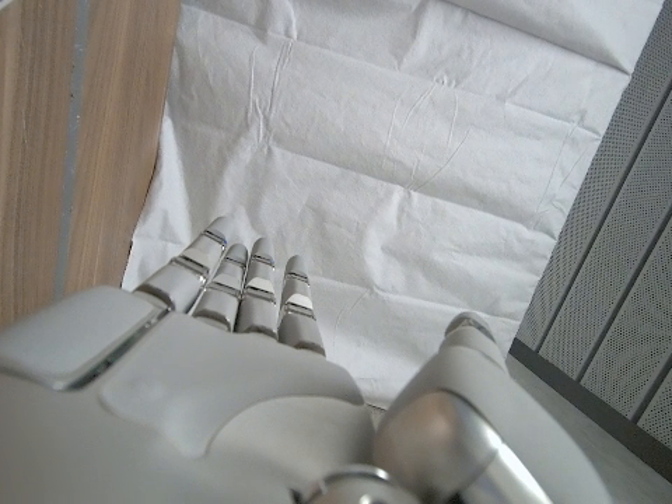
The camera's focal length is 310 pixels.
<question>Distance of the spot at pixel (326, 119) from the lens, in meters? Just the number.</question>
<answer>0.594</answer>
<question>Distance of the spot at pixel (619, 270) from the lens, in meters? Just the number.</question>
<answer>1.300</answer>
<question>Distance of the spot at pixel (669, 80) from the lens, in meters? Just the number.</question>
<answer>1.338</answer>
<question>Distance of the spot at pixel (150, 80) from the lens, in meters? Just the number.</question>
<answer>0.459</answer>
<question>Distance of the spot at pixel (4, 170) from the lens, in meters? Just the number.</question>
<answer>0.241</answer>
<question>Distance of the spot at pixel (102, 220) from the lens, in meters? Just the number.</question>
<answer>0.419</answer>
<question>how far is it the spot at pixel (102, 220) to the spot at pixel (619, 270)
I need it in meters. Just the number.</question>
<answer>1.672</answer>
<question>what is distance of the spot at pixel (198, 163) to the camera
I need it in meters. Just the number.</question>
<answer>0.567</answer>
